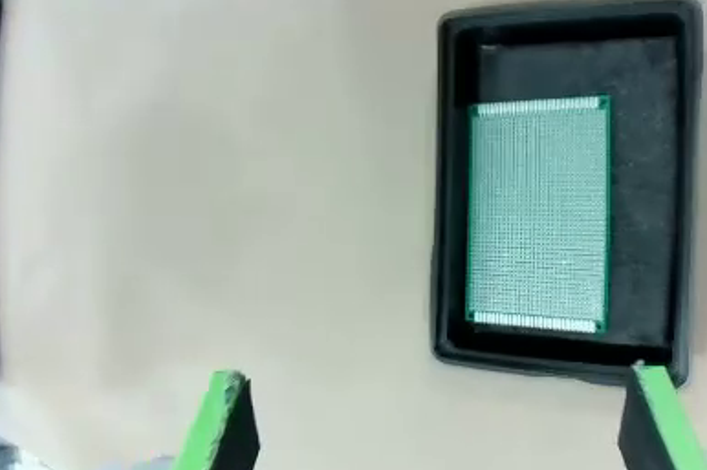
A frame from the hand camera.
### How far are the PCB at (539, 214) and the shallow black rectangular tray at (460, 189) from each other?
(1) 129 mm
(2) 45 mm
(3) 76 mm
(4) 218 mm
2

### Teleop here, how wide is the PCB at (539, 214) so I can set the jaws?
(1) 50 mm
(2) 77 mm
(3) 119 mm
(4) 32 mm
2

### Guess how far the shallow black rectangular tray at (460, 189) is from the lens.
(1) 355 mm
(2) 754 mm
(3) 79 mm
(4) 167 mm
1

